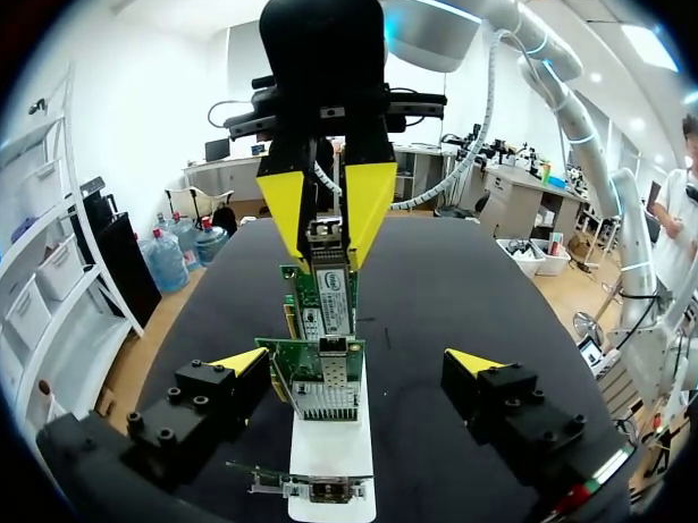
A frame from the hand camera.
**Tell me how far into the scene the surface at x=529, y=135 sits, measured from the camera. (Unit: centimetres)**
226.0 centimetres

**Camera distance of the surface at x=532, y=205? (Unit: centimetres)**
154.7 centimetres

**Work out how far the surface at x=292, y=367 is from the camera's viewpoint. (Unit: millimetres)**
143 millimetres

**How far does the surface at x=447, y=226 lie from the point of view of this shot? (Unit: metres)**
0.613 metres

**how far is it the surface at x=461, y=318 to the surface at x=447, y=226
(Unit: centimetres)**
34.8 centimetres

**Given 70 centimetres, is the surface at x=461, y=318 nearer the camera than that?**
yes

